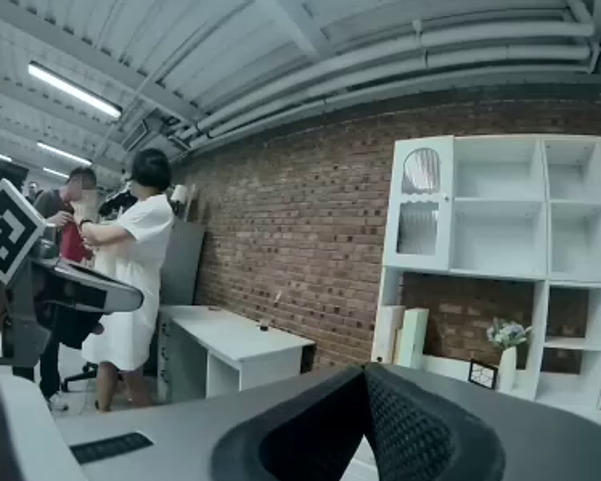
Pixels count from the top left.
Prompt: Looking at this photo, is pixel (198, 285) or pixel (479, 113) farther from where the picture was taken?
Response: pixel (198, 285)

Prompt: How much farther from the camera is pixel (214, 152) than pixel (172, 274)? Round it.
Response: 0.7 metres

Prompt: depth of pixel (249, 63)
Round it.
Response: 2.0 metres

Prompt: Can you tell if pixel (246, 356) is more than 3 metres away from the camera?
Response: no

